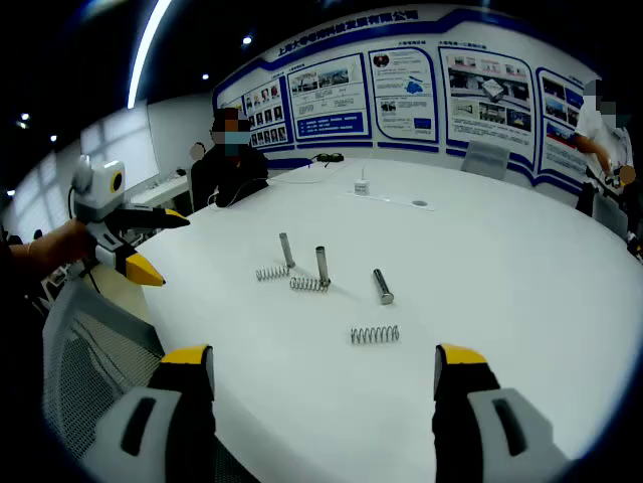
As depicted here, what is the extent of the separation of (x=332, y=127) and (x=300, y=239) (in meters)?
2.487

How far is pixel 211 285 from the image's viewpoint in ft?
1.038

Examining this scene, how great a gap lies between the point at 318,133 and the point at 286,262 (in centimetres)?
269.6

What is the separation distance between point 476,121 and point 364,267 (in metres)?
2.098

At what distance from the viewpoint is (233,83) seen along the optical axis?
9.278 feet

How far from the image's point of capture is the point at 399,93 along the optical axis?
1.644m

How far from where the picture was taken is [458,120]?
1.447m

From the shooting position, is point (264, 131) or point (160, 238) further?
point (264, 131)

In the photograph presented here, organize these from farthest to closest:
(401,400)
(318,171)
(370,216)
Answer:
(318,171) → (370,216) → (401,400)

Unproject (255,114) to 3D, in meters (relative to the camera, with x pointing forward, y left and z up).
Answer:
(2.971, 1.200, 2.318)

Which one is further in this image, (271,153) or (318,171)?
(271,153)

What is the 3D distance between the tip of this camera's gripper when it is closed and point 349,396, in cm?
8.2

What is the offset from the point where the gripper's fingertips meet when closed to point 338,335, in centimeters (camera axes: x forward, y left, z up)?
(9.5, -1.0, -3.4)

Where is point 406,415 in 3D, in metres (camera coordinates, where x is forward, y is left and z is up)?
(0.132, -0.071, -0.145)

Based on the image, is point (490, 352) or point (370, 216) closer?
point (490, 352)

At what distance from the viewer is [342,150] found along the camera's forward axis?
2485 millimetres

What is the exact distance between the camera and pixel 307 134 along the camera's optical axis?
2.650m

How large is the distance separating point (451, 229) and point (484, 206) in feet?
0.750

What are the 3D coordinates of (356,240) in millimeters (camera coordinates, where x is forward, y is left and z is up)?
(384, -57, 14)

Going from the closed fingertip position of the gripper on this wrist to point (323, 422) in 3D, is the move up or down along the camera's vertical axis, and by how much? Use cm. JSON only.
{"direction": "down", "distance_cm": 8.8}

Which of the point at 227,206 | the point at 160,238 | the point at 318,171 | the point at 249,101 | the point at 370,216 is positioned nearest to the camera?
the point at 370,216

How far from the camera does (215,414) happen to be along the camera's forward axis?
139 mm

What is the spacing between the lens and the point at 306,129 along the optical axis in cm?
261.1

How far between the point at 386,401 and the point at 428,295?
0.152 m

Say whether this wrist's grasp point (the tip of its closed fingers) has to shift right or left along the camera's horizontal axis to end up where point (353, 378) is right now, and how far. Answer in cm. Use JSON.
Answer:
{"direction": "right", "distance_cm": 2.3}

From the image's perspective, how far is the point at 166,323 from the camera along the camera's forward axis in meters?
0.242

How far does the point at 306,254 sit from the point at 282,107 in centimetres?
313.7
